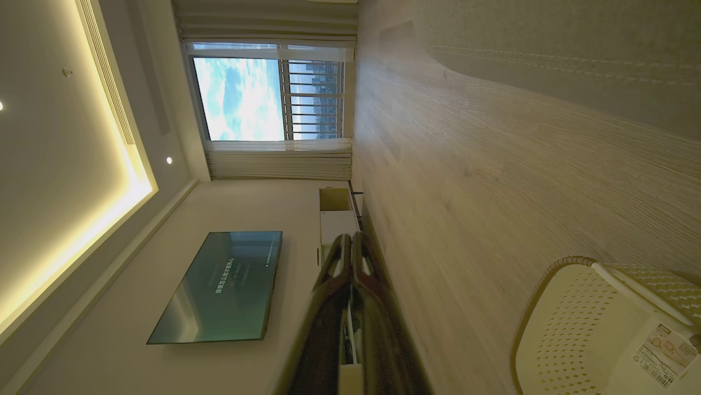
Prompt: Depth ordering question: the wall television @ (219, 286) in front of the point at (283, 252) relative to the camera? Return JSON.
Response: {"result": true}

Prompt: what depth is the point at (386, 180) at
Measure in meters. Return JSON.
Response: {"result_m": 1.964}

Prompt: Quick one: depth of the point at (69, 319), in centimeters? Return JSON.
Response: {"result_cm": 197.7}

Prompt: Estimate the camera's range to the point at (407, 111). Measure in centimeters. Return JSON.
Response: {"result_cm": 148.6}

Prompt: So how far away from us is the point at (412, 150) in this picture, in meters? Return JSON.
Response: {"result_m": 1.425}

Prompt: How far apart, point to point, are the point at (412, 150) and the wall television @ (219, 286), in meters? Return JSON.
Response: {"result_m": 1.804}

